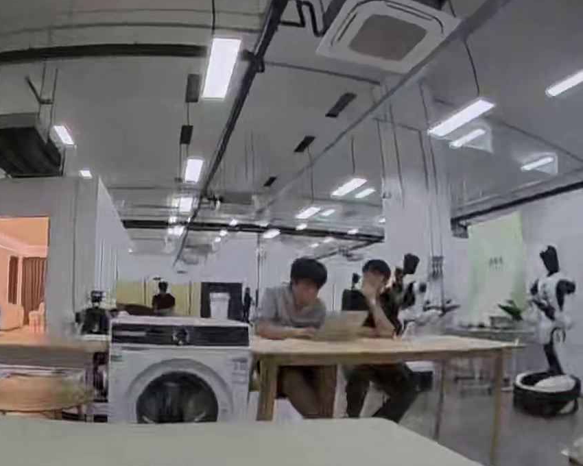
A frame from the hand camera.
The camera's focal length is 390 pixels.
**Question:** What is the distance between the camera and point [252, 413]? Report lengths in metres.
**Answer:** 1.55 m.

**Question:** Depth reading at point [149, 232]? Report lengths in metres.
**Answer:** I'd say 8.92 m.

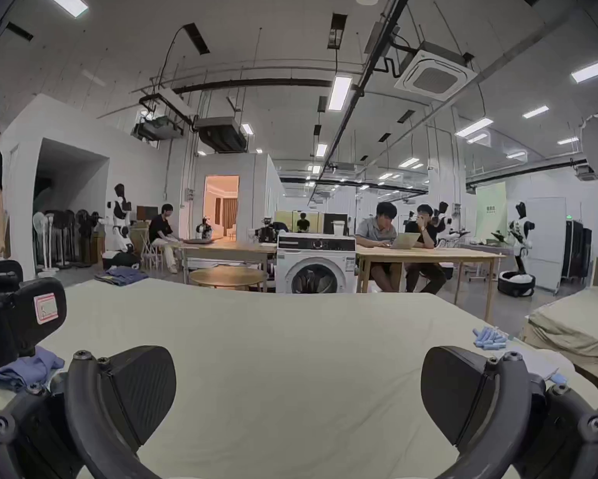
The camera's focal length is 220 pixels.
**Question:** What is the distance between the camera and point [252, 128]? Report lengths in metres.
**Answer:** 8.72 m.

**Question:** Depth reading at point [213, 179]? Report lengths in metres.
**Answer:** I'd say 6.64 m.

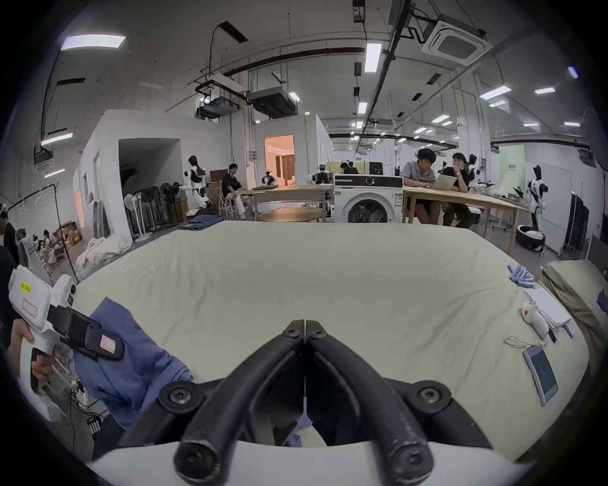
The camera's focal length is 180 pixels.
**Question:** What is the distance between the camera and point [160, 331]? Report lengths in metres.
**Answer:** 0.29 m.

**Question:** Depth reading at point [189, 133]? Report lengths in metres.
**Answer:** I'd say 3.96 m.

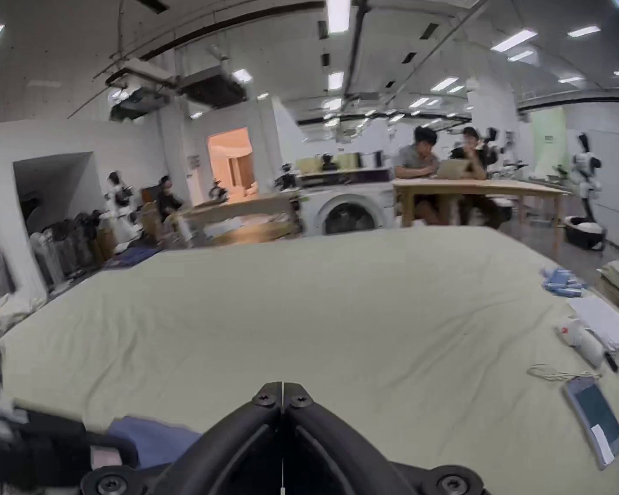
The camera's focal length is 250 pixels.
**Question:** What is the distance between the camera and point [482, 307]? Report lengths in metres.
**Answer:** 0.43 m.

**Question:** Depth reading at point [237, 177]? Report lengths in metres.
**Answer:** I'd say 6.60 m.

